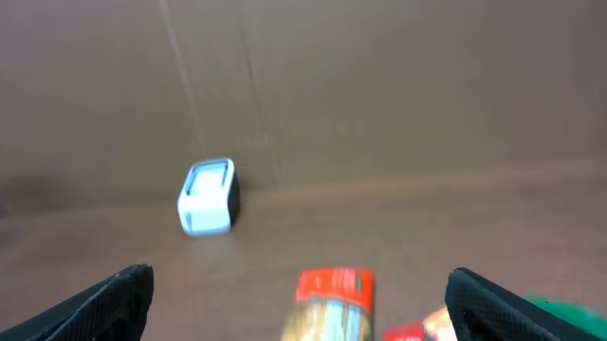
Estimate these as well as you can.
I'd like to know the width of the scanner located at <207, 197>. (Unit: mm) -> about 109 millimeters
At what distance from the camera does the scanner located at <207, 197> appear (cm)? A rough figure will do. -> about 53 centimeters
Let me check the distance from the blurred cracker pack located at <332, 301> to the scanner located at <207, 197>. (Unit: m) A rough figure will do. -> about 0.31 meters
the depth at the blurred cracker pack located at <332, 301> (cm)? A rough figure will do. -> about 29 centimeters
